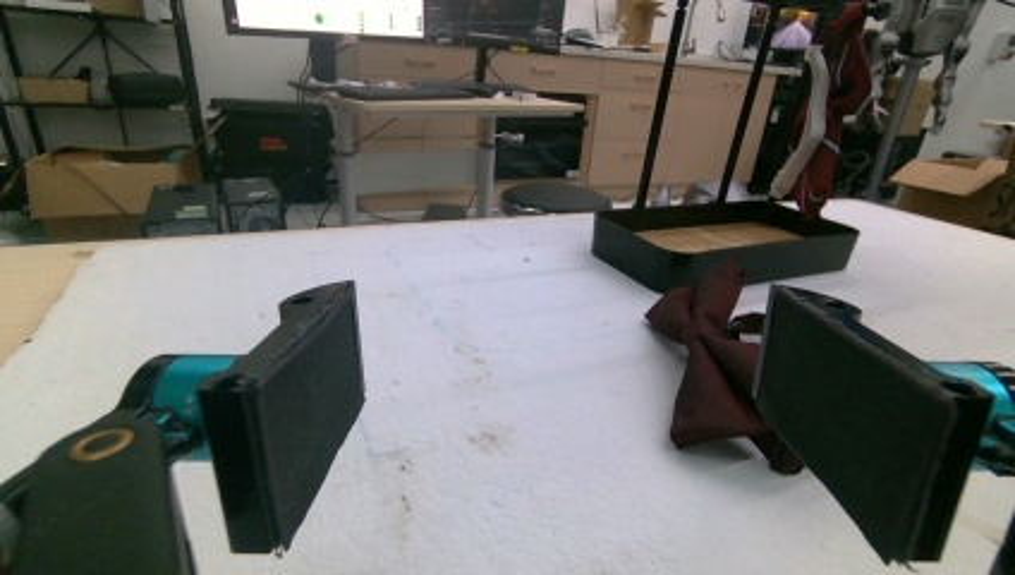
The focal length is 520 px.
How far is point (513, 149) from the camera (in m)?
2.86
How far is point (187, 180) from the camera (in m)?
2.17
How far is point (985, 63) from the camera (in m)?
3.54
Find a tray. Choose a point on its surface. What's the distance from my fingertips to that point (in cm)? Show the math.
Where the fingertips would meet: at (552, 322), depth ≈ 11.4 cm
Tray: at (798, 243), depth ≈ 36.6 cm
Ahead = object depth - fingertip depth = 36.6 - 11.4 = 25.2 cm
Right of the fingertips ≈ 19.6 cm
Down from the fingertips ≈ -3.9 cm
Total distance = √(ahead² + right² + down²) = √(25.2² + 19.6² + (-3.9)²) = 32.2 cm
